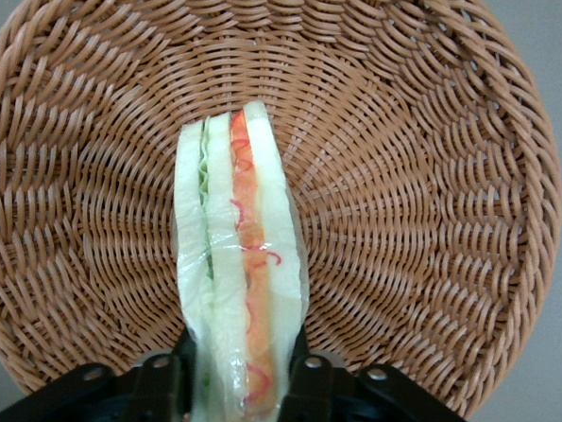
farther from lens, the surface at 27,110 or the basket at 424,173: The basket at 424,173
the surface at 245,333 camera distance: 12 centimetres
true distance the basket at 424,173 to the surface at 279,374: 15 centimetres
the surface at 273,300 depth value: 13 centimetres
